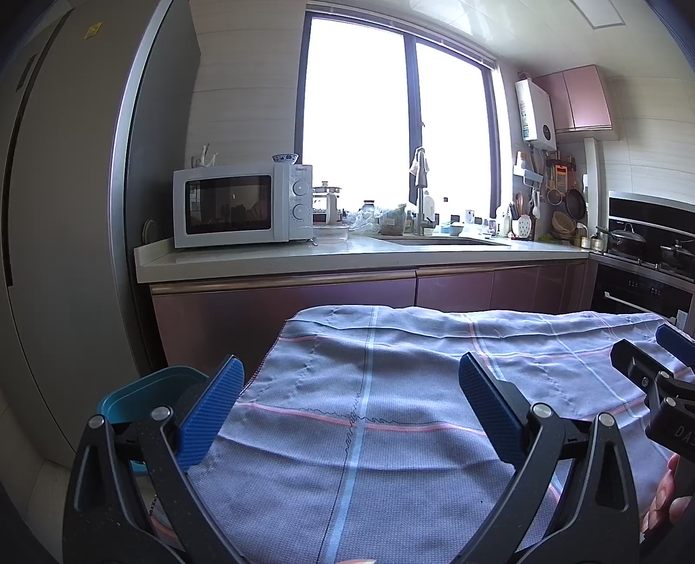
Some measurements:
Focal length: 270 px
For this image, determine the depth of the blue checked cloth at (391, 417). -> about 226mm
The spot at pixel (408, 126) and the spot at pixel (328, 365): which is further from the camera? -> the spot at pixel (408, 126)
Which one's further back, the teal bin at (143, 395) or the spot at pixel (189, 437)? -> the teal bin at (143, 395)
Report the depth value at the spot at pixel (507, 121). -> about 1440mm
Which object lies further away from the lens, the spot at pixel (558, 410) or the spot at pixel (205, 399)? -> the spot at pixel (558, 410)
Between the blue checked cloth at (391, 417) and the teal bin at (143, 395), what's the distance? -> about 382mm
